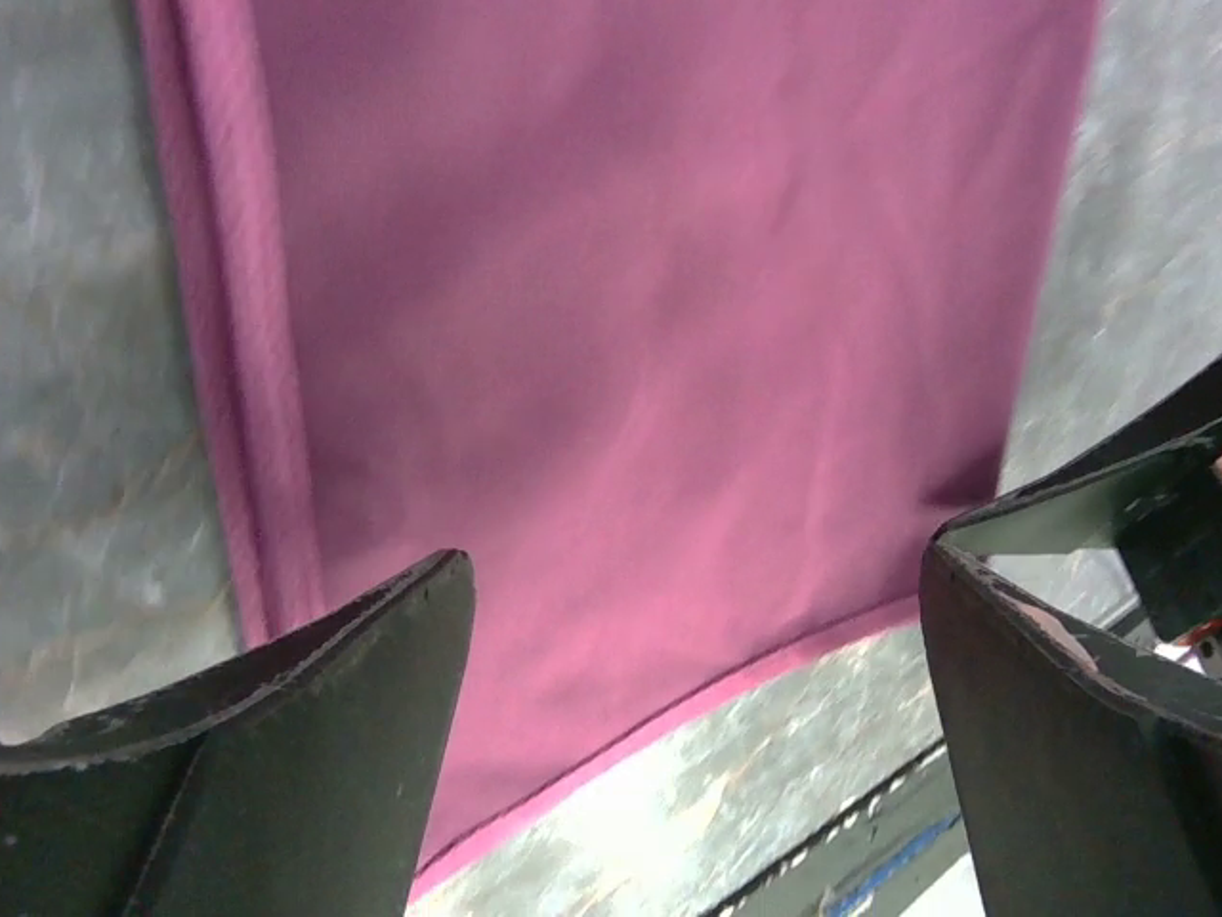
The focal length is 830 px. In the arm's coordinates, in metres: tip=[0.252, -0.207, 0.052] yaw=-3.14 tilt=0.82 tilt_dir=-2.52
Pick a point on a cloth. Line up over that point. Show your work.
Cloth: pixel (613, 247)
Going straight down, the gripper lands at: (556, 481)
Gap right in the picture ≈ 0.017 m
Gap up in the picture ≈ 0.048 m
Picture right, in the arm's axes = (cos(yaw), sin(yaw)) = (cos(-3.14), sin(-3.14)) = (-1.000, -0.002)
Picture up, in the arm's axes = (-sin(yaw), cos(yaw)) = (0.002, -1.000)
Move = gap right × picture right + gap up × picture up = 0.017 × (-1.000, -0.002) + 0.048 × (0.002, -1.000) = (-0.017, -0.048) m
New position = tip + move = (0.252, -0.207) + (-0.017, -0.048) = (0.235, -0.255) m
Length of the move = √((-0.017)² + (-0.048)²) = 0.051 m
Already lined up (within 0.02 m)? 0.051 ≥ 0.02, so no
